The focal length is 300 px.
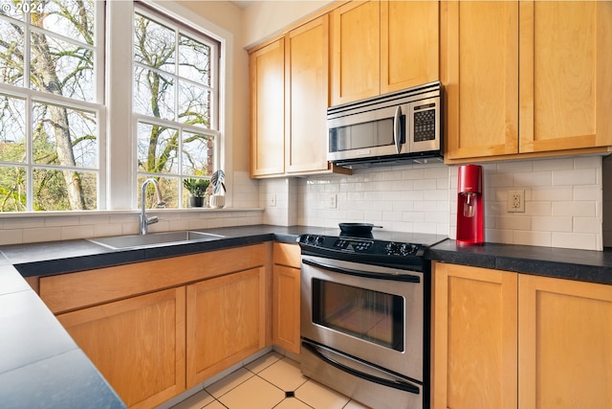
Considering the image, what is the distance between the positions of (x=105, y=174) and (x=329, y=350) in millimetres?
1844

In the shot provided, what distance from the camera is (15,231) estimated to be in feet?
5.23

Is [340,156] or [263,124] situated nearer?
[340,156]

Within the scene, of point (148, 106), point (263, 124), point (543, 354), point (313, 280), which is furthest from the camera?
point (263, 124)

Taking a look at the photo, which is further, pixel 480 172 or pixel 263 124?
pixel 263 124

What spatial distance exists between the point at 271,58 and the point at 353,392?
257 centimetres

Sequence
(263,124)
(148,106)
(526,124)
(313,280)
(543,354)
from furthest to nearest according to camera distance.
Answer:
(263,124) > (148,106) > (313,280) > (526,124) > (543,354)

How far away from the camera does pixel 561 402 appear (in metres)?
1.21

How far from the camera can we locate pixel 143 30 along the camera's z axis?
2227 millimetres

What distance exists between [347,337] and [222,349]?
78 centimetres

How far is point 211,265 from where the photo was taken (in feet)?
5.82

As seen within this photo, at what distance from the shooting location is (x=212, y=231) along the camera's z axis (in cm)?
230

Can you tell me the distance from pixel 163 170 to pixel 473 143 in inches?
84.3

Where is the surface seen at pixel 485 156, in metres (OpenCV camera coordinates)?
(0.97, -0.26, 1.62)

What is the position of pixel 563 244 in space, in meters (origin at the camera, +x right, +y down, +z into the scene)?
(1.35, 0.21, 1.56)

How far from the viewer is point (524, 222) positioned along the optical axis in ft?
5.47

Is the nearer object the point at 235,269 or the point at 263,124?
the point at 235,269

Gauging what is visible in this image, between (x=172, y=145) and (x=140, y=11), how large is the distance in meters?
0.97

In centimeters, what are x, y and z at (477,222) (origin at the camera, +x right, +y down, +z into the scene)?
(96, 10, 167)

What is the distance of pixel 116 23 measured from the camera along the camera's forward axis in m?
2.00

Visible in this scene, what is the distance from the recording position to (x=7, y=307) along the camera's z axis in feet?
2.17

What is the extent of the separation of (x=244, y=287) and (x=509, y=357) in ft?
4.82

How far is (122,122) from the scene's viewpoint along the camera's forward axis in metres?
2.04
